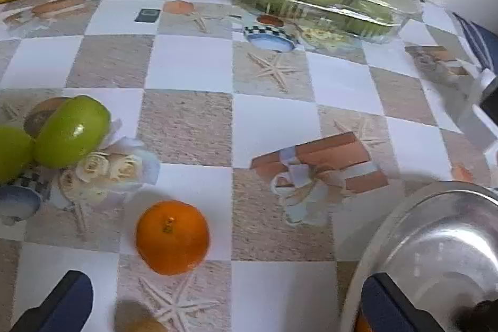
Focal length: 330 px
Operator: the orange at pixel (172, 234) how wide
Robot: 37 millimetres
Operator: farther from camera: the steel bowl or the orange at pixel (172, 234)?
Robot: the steel bowl
